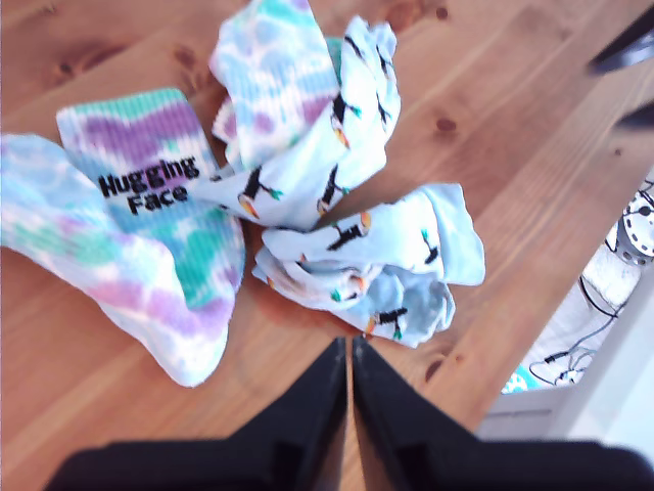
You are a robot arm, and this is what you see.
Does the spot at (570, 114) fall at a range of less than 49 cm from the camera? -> yes
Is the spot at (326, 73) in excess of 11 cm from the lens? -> yes
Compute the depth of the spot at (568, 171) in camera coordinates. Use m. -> approximately 0.371 m
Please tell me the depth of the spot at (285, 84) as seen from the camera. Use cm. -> approximately 25.1 cm
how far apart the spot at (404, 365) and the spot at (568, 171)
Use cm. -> approximately 21.6 cm
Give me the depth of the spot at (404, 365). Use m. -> approximately 0.283 m
